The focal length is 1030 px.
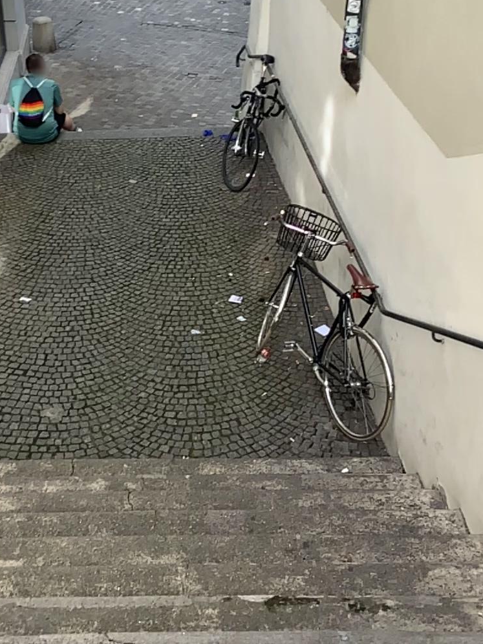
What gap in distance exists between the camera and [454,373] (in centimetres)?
481

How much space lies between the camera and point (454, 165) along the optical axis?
15.6 ft

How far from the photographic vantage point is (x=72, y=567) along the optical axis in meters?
4.10

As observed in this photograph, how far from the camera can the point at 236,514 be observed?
4.75 meters

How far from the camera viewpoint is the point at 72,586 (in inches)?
154

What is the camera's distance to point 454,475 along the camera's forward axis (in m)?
4.90

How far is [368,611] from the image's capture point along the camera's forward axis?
370 cm

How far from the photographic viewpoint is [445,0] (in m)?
4.74
